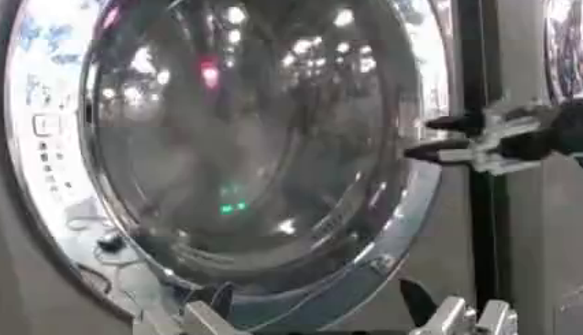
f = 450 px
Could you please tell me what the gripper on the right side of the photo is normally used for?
It is normally used for grasping and moving objects.
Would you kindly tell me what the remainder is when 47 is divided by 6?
The remainder is 5 when 47 is divided by 6.
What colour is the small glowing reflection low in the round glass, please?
The small glowing reflection low in the glass is green.
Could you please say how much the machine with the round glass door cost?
Sorry, I can't tell its price.
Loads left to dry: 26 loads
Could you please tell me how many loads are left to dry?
There are 26 loads left to dry.
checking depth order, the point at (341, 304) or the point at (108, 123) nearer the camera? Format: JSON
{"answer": "point at (108, 123)"}
